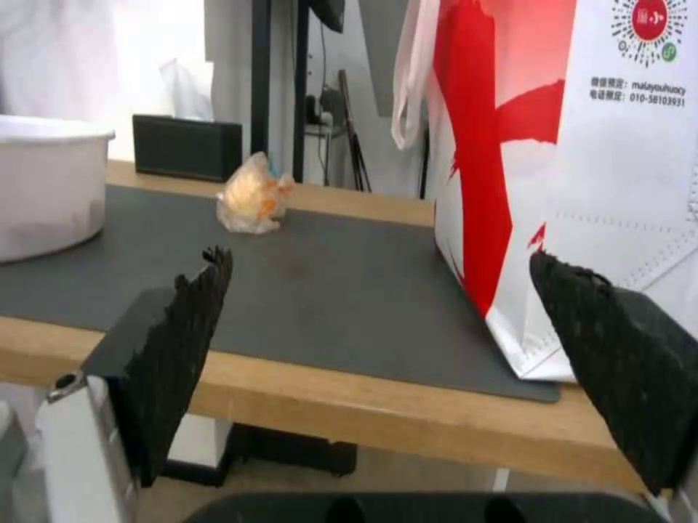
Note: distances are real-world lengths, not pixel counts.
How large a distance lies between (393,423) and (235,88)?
3.144 ft

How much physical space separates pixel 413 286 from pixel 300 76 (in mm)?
1210

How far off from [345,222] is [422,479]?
901 millimetres

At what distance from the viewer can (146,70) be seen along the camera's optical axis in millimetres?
861

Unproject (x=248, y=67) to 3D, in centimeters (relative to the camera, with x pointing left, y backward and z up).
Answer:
(30.6, -105.9, 43.7)

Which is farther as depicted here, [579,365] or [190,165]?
[190,165]

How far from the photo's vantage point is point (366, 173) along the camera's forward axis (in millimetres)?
2994

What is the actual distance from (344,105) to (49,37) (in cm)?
192.7

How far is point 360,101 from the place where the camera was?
287.6 centimetres

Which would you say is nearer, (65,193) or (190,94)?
(65,193)

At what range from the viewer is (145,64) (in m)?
0.858

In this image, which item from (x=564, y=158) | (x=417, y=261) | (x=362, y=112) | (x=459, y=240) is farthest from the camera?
(x=362, y=112)

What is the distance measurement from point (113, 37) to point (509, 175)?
0.981 metres

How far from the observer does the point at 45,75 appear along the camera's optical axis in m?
0.885

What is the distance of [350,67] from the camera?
9.250 ft

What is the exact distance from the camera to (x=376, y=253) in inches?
20.33

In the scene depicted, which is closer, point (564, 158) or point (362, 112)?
point (564, 158)

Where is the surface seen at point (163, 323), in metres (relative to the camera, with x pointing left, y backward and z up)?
(0.045, -0.085, -0.011)

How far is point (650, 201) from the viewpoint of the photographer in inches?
9.34

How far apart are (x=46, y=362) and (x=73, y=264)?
0.149 meters

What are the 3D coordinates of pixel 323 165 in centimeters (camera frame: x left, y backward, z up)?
(15.4, -200.0, 40.9)

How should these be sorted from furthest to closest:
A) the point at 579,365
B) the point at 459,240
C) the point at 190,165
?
1. the point at 190,165
2. the point at 459,240
3. the point at 579,365

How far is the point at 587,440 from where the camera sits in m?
0.237
